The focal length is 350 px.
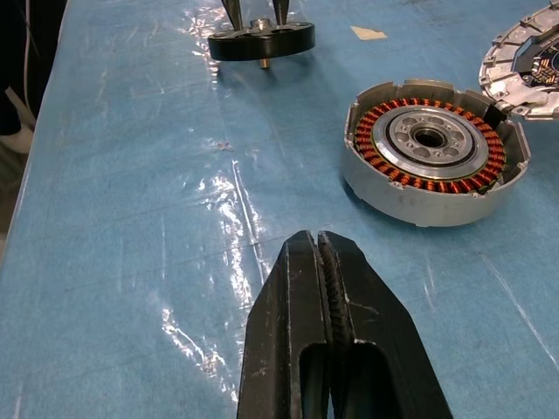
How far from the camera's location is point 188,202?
202 mm

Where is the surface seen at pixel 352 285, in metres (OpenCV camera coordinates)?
(0.016, 0.015, 0.071)

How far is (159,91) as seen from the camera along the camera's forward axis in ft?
0.90

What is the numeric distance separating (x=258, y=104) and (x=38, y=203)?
158mm

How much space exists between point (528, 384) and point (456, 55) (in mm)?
255

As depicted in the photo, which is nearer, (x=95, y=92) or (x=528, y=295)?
(x=528, y=295)

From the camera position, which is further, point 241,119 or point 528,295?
point 241,119

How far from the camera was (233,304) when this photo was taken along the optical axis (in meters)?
0.16

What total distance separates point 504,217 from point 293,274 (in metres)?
0.16

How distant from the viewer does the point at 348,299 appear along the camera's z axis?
0.07m

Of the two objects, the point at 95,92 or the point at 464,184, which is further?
the point at 95,92

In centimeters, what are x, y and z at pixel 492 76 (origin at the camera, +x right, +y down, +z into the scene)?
(12.5, -7.8, 19.7)

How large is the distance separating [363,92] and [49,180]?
20.4cm

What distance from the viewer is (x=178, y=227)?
0.19m

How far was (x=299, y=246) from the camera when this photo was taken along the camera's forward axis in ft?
0.28

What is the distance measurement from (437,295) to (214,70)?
23.5 centimetres

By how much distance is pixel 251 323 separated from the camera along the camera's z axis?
68 millimetres

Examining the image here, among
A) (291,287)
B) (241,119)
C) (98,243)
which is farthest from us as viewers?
(241,119)

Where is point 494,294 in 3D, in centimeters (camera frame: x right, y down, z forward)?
(10.1, 3.8, 15.8)

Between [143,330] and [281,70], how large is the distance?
217 mm

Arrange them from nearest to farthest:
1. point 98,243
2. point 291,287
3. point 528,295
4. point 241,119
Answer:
point 291,287, point 528,295, point 98,243, point 241,119

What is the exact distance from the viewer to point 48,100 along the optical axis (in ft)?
0.90

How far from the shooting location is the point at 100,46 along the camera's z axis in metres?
0.32
